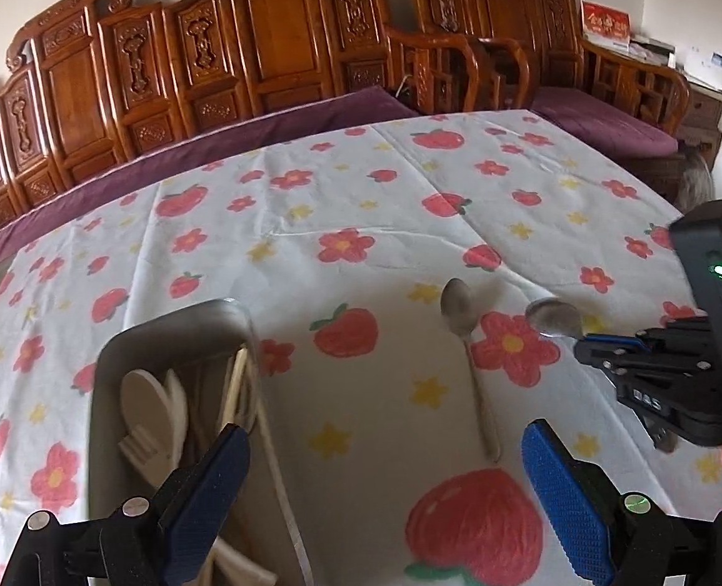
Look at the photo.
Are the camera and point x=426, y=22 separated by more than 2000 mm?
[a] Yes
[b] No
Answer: [b] No
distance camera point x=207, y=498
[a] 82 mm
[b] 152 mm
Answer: [a] 82 mm
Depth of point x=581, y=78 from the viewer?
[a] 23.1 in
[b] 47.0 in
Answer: [b] 47.0 in
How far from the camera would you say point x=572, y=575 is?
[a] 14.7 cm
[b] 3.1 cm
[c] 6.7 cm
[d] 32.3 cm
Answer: [a] 14.7 cm
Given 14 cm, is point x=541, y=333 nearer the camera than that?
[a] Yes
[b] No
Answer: [b] No
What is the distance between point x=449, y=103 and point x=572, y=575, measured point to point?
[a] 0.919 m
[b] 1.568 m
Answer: [a] 0.919 m
